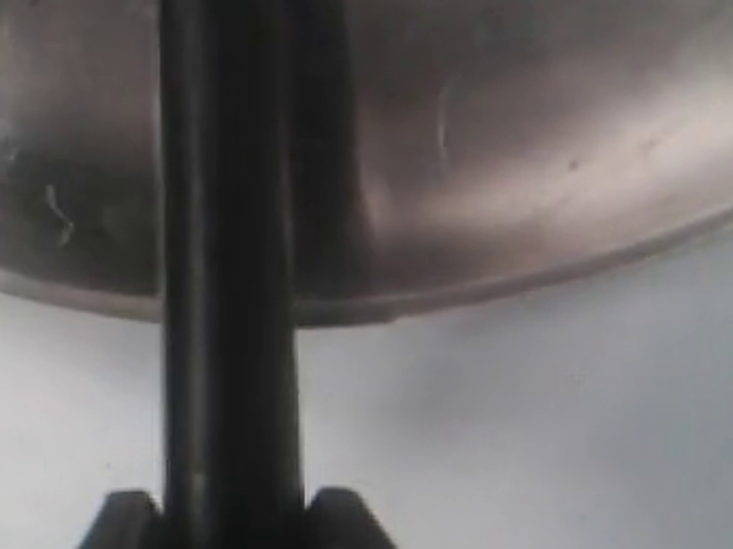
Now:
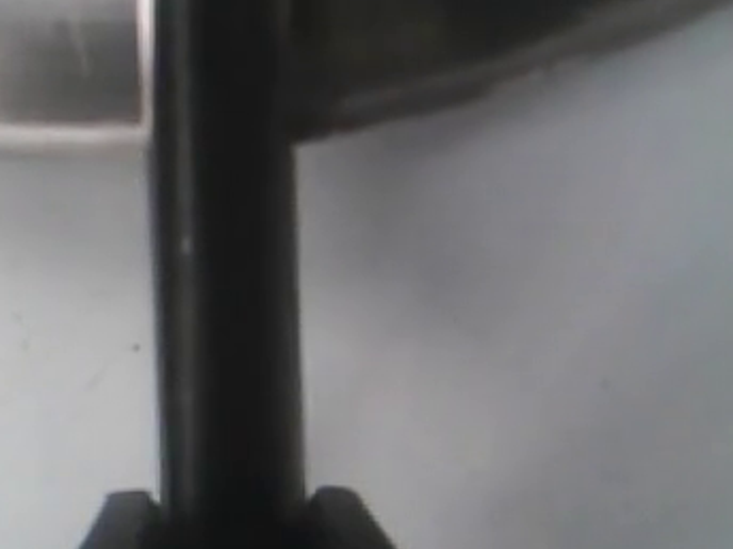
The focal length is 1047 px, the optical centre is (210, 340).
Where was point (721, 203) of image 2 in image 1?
[657, 389]
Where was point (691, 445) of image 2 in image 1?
out of view
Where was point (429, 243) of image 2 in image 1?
[429, 421]
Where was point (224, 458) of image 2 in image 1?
moved
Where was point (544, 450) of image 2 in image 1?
out of view
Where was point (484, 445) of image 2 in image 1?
out of view
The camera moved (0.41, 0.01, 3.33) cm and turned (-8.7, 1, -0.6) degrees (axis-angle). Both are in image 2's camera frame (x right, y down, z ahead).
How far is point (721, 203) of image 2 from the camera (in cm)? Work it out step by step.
In image 1: (657, 389)
Lens distortion: small
Corrected for the turn = (657, 389) rotated by (8.7, -1, 0.6) degrees = (638, 234)
Parallax in x = 638 − 721 = -83 px
Pixels from centre = 638 − 210 = 428 px
Depth = (focal length × move right − pixels from centre × move ahead) ÷ parallax = (1047 × 0.41 − 428 × 3.33) ÷ (-83) = (429.27 − 1425.24) ÷ (-83) = -995.97 ÷ (-83) = 12.0 cm
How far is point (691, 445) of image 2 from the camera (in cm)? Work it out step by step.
In image 1: out of view, so can't triangulate
Estimated depth ≈ 13.1 cm
